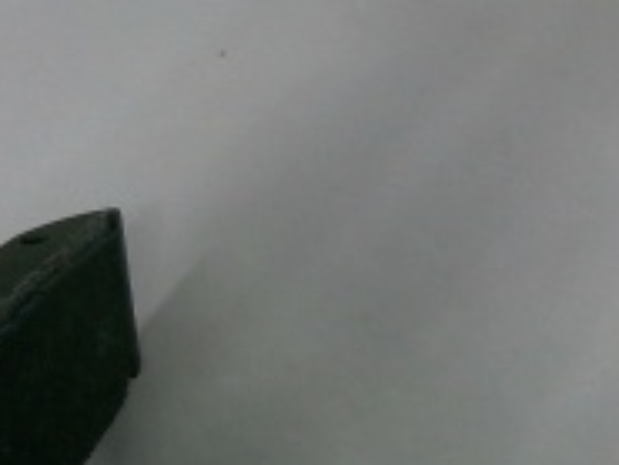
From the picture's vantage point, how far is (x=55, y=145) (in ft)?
0.433

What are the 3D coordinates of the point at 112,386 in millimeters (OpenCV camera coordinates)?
(-23, 18, 92)

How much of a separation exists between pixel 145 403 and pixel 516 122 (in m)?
0.073

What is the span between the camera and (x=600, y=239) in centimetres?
11.1

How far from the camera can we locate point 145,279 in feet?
0.378

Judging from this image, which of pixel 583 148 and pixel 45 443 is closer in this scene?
pixel 45 443

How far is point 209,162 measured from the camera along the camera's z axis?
12.7 centimetres

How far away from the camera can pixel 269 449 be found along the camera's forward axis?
0.355 ft

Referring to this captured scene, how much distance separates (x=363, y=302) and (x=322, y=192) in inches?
0.79

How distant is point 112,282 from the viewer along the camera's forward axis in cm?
9.1

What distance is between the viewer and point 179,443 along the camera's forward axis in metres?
0.103

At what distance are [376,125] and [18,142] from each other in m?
0.062

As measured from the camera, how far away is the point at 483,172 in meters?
0.118

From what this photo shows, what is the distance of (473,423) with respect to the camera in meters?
0.105

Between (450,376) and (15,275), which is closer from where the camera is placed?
(15,275)

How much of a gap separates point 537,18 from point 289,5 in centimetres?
4.6

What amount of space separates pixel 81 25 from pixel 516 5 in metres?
0.081

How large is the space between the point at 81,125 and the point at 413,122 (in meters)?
0.058

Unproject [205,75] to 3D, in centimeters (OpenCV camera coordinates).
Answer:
(-1.8, -2.8, 13.3)

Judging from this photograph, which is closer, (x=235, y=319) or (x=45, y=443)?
(x=45, y=443)

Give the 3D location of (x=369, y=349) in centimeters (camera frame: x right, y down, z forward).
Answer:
(0.9, 1.8, 11.1)
